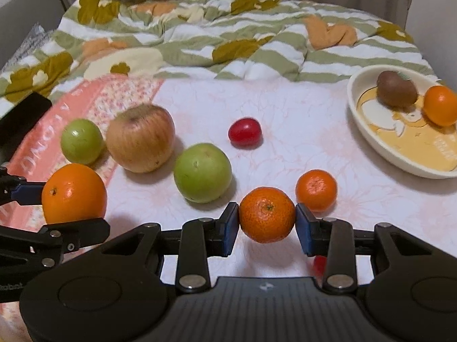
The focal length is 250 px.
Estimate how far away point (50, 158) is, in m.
0.251
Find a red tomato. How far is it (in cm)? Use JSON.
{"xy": [245, 131], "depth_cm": 25.8}
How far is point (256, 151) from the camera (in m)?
0.267
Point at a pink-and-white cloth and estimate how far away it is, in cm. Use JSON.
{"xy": [295, 117], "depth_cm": 30.1}
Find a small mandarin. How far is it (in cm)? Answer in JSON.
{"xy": [267, 217], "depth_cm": 12.4}
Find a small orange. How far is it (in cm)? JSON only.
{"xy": [442, 105], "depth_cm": 26.7}
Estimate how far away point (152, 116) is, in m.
0.217
